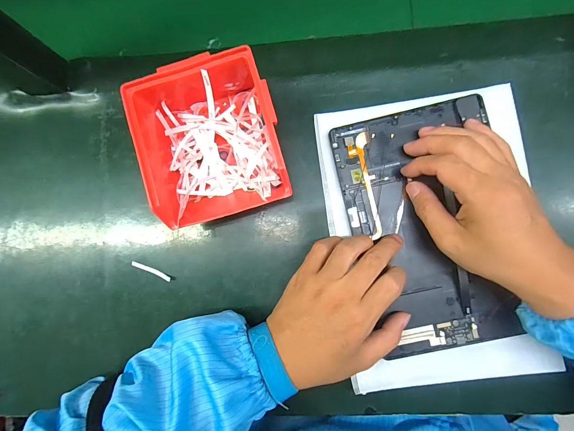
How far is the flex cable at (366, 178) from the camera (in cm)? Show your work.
Edge pixels: (357, 135), (374, 239)
Actual size ≈ 10.8 cm
Apparent size = sqrt((374 - 357)^2 + (239 - 135)^2) = 105 px
Focal length ≈ 290 px
Distance from the camera = focal length * actual size / apparent size = 290 * 10.8 / 105 = 29.8 cm
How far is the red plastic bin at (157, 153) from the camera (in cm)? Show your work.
Edge pixels: (184, 59), (226, 216)
Actual size ≈ 15.6 cm
Apparent size = sqrt((226 - 184)^2 + (216 - 59)^2) = 163 px
Distance from the camera = focal length * actual size / apparent size = 290 * 15.6 / 163 = 27.8 cm
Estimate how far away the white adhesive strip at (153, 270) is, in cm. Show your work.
Edge pixels: (131, 261), (171, 279)
Actual size ≈ 4.6 cm
Apparent size = sqrt((171 - 131)^2 + (279 - 261)^2) = 44 px
Distance from the camera = focal length * actual size / apparent size = 290 * 4.6 / 44 = 30.3 cm
